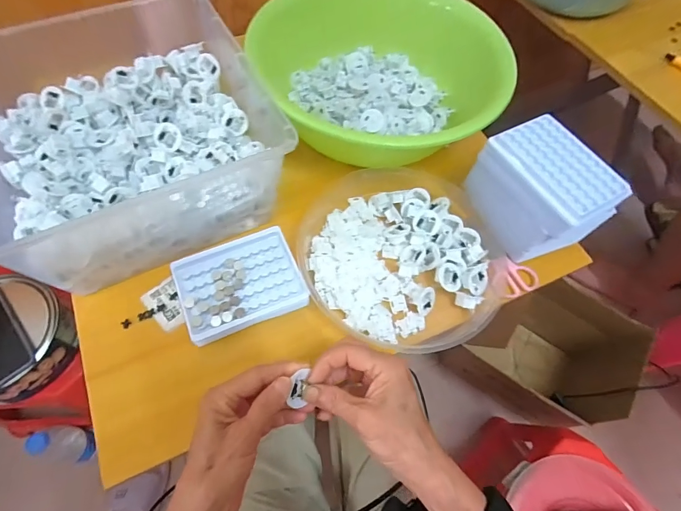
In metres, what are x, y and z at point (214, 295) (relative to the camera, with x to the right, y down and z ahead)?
(-0.136, 0.043, 0.401)

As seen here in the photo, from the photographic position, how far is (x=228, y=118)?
0.457 m

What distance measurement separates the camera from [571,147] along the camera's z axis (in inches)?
17.31

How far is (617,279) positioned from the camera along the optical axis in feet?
3.580

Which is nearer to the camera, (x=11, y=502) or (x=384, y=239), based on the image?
(x=384, y=239)

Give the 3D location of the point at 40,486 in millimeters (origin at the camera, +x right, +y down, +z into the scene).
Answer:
(-616, 473, 742)

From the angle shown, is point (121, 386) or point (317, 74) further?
point (317, 74)

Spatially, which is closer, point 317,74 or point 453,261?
point 453,261

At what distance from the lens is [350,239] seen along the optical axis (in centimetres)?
46.7

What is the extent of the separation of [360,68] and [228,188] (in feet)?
1.039

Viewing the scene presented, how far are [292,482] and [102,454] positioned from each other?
0.622 feet

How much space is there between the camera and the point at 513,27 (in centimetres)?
115.2

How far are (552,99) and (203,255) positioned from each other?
1199 mm

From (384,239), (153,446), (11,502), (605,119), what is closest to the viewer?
(153,446)

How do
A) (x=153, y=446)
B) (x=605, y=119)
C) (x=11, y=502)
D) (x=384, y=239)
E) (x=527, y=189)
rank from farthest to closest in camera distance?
(x=605, y=119), (x=11, y=502), (x=384, y=239), (x=527, y=189), (x=153, y=446)

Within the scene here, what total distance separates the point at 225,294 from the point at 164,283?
8.9cm

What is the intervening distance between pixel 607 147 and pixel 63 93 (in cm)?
132.5

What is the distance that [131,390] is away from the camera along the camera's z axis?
1.230ft

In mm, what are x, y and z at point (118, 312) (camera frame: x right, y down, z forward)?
(-247, 63, 408)

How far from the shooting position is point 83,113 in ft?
1.473

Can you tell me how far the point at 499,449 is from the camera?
2.762 feet

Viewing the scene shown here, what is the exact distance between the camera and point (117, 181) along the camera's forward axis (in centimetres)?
42.9

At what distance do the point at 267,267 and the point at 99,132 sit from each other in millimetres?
268
